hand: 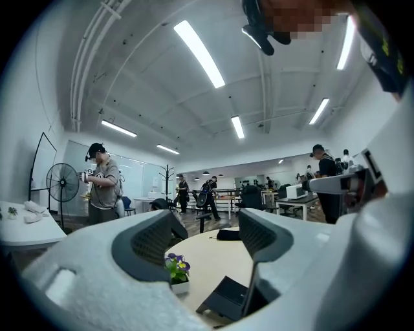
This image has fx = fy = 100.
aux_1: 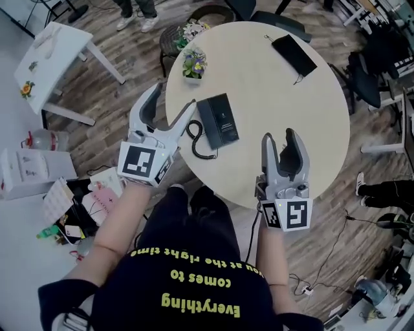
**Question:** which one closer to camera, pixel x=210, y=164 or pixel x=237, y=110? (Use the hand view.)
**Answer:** Pixel x=237, y=110.

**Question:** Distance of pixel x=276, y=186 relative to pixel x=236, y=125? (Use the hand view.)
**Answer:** 4.58 meters.

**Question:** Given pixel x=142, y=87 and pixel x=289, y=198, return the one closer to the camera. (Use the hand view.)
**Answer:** Pixel x=289, y=198.

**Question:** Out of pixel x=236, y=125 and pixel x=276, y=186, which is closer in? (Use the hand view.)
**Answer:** Pixel x=236, y=125.

